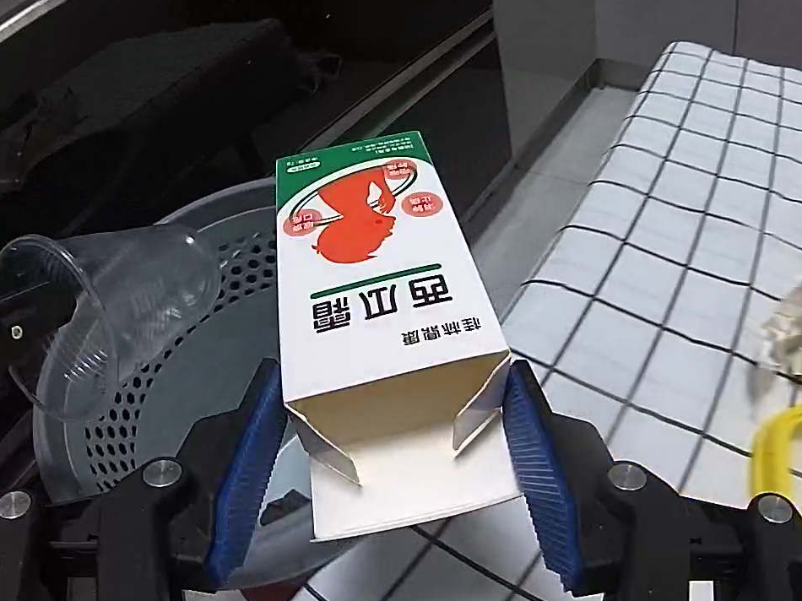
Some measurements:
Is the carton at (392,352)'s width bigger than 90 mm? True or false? False.
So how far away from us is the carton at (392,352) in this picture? 10.7 cm.
